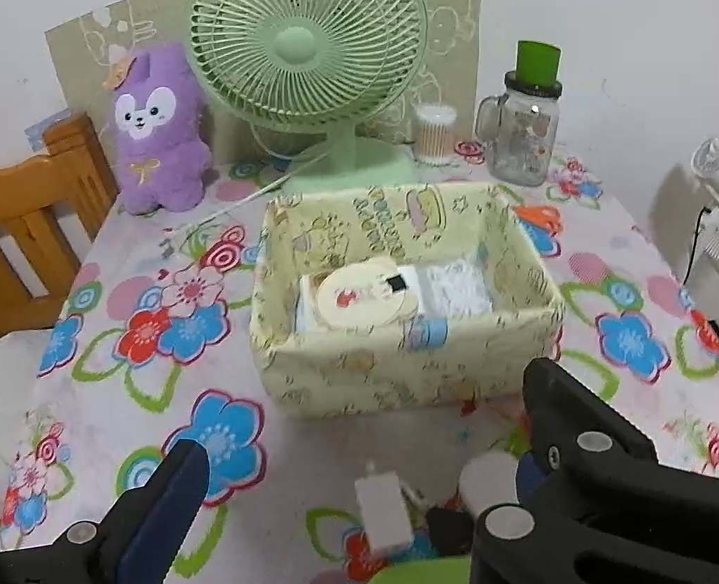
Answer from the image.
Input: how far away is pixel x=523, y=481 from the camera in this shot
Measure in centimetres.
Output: 9 centimetres
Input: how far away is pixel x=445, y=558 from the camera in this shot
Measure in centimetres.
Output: 23 centimetres
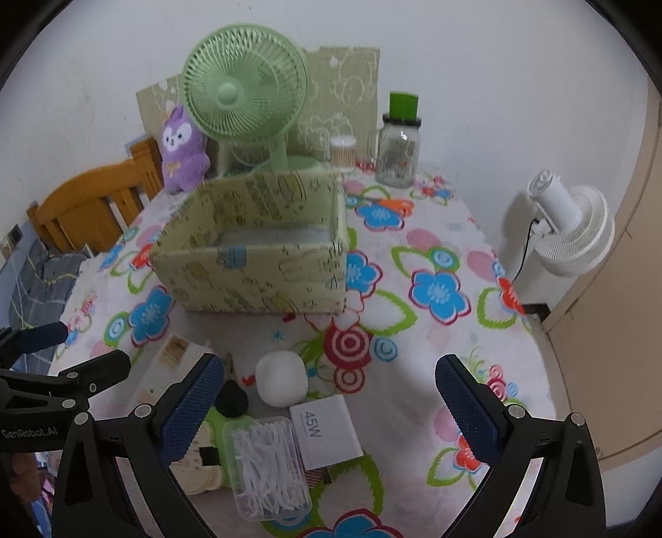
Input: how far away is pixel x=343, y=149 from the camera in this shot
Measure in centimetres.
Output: 46 centimetres
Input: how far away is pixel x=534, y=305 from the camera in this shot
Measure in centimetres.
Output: 103 centimetres
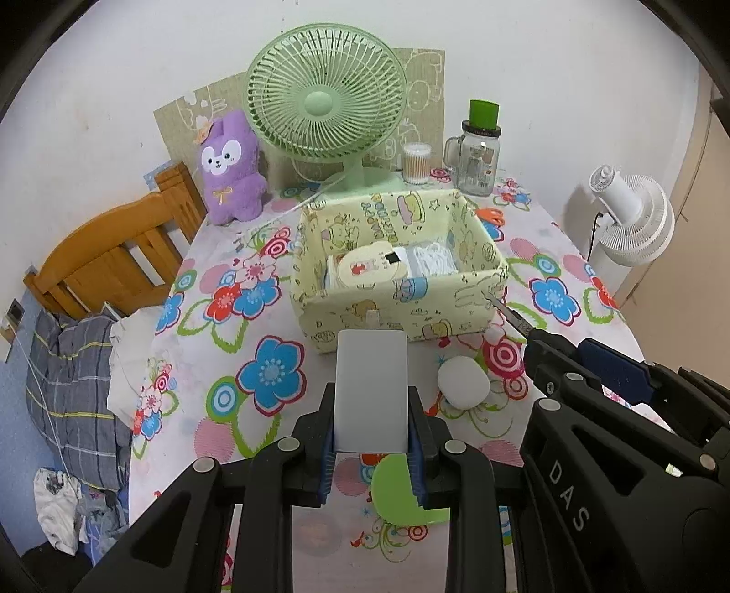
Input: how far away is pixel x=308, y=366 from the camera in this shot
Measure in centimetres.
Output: 30 centimetres
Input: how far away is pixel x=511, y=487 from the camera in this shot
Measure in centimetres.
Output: 6 centimetres
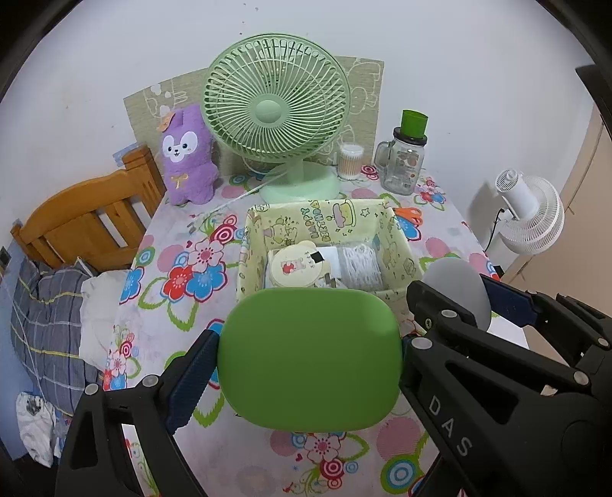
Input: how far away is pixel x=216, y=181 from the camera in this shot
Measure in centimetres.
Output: 53 centimetres
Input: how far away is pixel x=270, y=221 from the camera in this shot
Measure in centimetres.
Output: 32 centimetres
